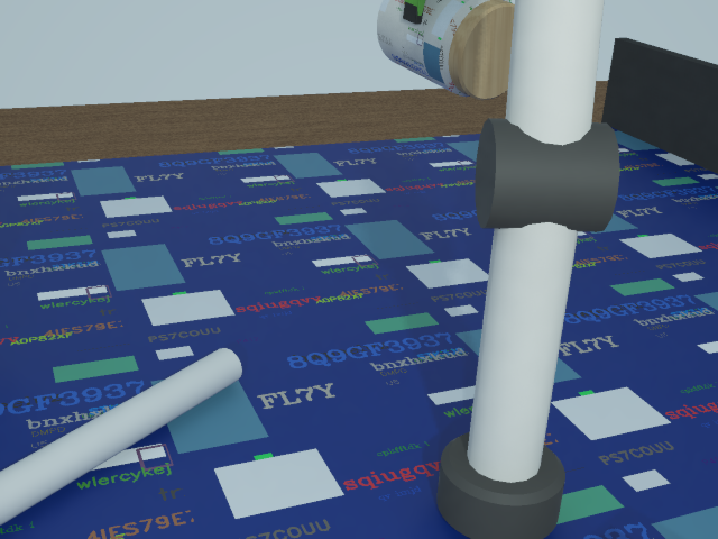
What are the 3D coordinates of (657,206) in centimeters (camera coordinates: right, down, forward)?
(33.1, -7.0, 101.1)

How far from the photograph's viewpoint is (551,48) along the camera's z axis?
40.5 centimetres

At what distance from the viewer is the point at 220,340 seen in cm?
68.3

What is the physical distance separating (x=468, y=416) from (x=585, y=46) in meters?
0.282

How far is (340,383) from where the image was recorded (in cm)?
63.6

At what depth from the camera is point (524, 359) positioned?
0.456 metres

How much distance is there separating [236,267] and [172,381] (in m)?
0.236

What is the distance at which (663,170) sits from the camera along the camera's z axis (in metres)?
1.135

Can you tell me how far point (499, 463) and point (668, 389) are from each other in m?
0.224

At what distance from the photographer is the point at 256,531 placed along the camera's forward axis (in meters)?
0.493

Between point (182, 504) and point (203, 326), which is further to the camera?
point (203, 326)

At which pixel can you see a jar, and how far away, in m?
(452, 44), 0.691 m

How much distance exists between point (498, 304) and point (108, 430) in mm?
242

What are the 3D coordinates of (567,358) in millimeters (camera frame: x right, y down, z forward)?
(156, 67, 685)

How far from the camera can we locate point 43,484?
494mm

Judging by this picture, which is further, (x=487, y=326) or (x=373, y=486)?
(x=373, y=486)

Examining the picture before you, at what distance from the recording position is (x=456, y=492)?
19.27 inches

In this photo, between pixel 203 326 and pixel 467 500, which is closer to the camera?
pixel 467 500
